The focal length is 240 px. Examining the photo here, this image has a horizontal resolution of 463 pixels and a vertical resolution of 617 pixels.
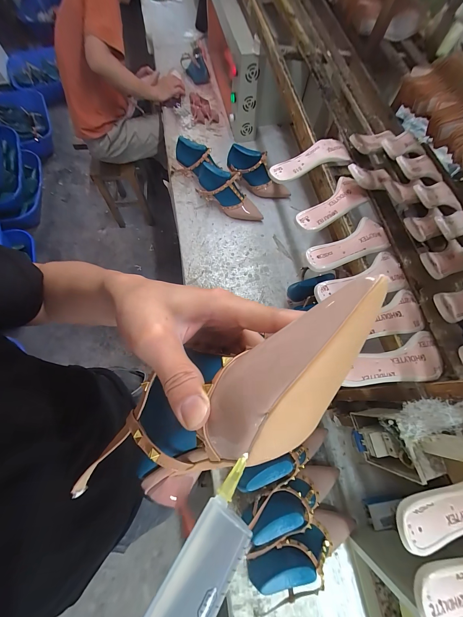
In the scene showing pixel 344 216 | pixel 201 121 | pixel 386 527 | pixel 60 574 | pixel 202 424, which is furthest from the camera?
pixel 201 121

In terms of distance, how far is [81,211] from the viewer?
153.7 centimetres

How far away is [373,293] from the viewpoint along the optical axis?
0.118 m

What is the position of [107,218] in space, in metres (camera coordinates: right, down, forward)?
(-0.790, -0.574, 1.503)

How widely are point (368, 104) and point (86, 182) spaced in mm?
1664

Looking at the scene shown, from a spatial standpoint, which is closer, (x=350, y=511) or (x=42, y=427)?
(x=42, y=427)

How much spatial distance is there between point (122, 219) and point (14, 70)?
1315 millimetres

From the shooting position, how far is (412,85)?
1.939 ft

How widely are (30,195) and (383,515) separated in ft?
6.526

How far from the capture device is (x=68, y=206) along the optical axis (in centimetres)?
155.6

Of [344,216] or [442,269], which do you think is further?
[344,216]

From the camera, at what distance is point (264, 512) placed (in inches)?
18.45

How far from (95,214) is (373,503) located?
1.865 metres

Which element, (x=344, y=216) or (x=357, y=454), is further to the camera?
(x=357, y=454)

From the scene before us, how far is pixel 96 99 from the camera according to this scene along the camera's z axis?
37.01 inches

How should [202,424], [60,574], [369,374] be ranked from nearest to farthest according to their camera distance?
[202,424] < [60,574] < [369,374]

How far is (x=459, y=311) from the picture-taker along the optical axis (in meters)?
0.392

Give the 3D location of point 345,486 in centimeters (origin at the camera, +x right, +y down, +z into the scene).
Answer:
(27.8, 43.4, 57.6)

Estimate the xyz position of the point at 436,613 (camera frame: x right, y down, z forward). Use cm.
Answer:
(21.3, 31.7, 24.6)

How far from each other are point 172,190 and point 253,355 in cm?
89.4

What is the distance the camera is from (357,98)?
615mm

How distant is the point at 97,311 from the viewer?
0.799 feet

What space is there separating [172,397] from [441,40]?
3.951 ft
